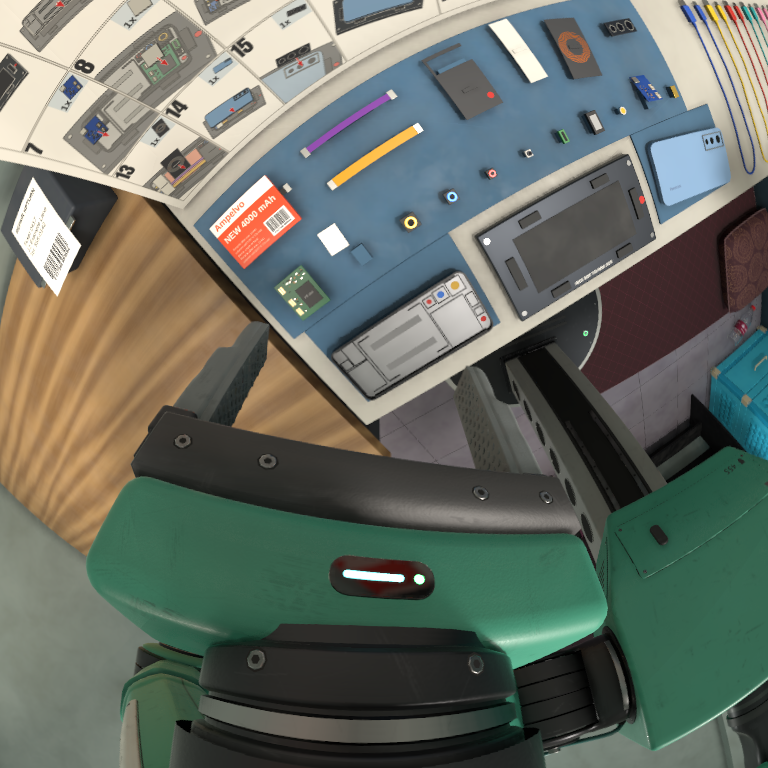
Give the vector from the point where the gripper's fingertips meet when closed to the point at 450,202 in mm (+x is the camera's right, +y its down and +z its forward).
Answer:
(69, -152, 105)

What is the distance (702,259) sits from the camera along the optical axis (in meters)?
1.00

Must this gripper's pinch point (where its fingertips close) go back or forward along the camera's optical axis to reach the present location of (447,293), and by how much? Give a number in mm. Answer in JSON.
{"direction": "forward", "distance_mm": 154}

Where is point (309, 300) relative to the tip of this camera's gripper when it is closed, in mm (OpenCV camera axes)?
(-65, -71, 155)

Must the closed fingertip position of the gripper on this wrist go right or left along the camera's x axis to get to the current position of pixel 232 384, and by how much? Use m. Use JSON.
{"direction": "left", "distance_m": 0.044}

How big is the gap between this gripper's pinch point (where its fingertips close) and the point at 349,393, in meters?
0.24

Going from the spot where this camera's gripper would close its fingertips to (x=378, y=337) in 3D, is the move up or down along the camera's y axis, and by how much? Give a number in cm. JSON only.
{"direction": "up", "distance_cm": 3.7}

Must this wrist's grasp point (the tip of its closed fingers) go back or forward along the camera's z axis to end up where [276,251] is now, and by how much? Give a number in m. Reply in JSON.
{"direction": "forward", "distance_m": 0.136}

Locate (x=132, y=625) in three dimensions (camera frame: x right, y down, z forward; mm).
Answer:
(-942, 904, 773)

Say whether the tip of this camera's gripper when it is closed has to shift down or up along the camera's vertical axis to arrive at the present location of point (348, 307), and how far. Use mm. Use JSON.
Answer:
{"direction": "up", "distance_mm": 67}

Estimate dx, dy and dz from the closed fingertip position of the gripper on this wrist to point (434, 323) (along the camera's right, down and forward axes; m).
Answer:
(0.060, -0.050, 0.171)

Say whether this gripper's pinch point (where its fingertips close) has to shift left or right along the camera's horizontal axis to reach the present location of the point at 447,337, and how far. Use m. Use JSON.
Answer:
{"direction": "right", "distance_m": 0.075}

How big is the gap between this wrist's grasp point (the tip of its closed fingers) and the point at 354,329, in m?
0.19

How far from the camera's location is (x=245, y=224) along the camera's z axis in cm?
27.2

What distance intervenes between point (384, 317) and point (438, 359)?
75 mm

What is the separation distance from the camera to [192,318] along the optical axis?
33.6cm

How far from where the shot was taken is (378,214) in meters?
0.28

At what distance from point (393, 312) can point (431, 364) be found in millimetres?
73

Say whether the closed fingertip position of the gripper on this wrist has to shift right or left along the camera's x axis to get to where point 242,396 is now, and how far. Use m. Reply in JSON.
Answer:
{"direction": "left", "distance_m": 0.048}

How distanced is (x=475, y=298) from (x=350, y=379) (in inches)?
6.22
